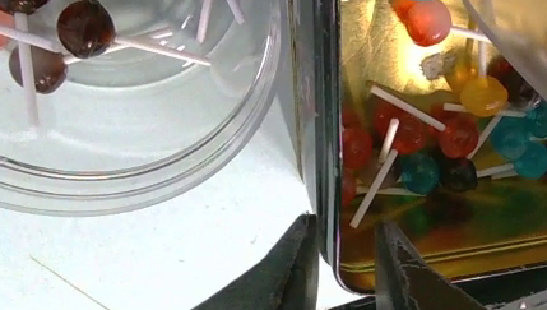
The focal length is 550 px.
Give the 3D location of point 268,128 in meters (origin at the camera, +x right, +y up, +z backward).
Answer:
(-0.001, 0.009, -0.191)

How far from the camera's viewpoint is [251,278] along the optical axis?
104mm

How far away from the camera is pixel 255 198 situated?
205mm

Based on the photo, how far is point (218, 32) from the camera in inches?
6.76

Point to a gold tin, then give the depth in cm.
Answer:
(520,228), 18.0 cm

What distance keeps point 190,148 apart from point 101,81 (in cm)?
3.5

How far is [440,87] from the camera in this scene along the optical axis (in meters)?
0.187

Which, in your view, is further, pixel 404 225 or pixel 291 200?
pixel 291 200

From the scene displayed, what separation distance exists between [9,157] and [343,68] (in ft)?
0.360

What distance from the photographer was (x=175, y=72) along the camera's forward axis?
177mm

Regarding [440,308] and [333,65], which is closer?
[440,308]

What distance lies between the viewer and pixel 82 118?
181mm

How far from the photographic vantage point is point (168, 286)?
221 mm

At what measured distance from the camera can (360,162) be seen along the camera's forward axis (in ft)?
0.621

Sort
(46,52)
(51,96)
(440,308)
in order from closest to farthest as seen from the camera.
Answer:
(440,308) → (46,52) → (51,96)

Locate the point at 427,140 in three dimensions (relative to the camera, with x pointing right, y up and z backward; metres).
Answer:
(0.056, 0.005, -0.195)

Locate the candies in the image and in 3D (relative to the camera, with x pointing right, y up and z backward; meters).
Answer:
[444,133], at (0.061, 0.008, -0.189)

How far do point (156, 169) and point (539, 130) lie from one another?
0.449ft

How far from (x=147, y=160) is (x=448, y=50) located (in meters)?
0.108
